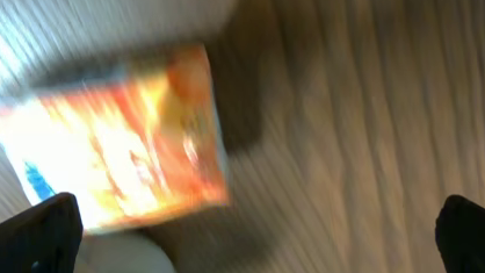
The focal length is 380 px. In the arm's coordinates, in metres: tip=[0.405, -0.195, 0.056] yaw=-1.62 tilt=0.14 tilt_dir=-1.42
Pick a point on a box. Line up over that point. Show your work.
Box: pixel (115, 152)
Where the gripper would land: (233, 104)
Gap right in the image ≈ -0.041 m
Gap up in the image ≈ -0.004 m
Image right, in the arm's axes = (cos(yaw), sin(yaw)) = (cos(-1.62), sin(-1.62)) = (-0.049, -0.999)
Image up, in the arm's axes = (-sin(yaw), cos(yaw)) = (0.999, -0.049)
Move = gap right * image right + gap up * image up = -0.041 * (-0.049, -0.999) + (-0.004) * (0.999, -0.049) = (-0.002, 0.041) m
Target = tip + move = (0.405, -0.195) + (-0.002, 0.041) = (0.403, -0.154) m
Distance to move = sqrt((-0.002)^2 + 0.041^2) = 0.041 m
Lined up to begin with (within 0.02 m)? 0.041 >= 0.02, so no
